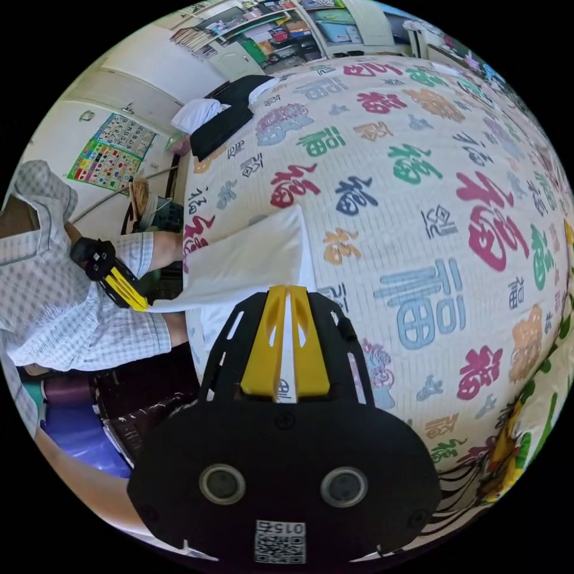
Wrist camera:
What's the range from the camera to the spot at pixel (x=154, y=181)?
117.8 cm
The spot at pixel (x=433, y=234) closer than 10 cm to the lens? Yes or no?
no
Which has the larger distance to the camera, the spot at pixel (x=411, y=252) or the spot at pixel (x=309, y=219)?
the spot at pixel (x=309, y=219)
How far back from the lens is the spot at pixel (x=437, y=289)?
21.8 cm
Tell me how far into the scene the spot at pixel (x=310, y=277) sits, measured from the camera.
31.3 cm
How far off is the spot at pixel (x=436, y=271) from whoever took this picture?
21.8 cm
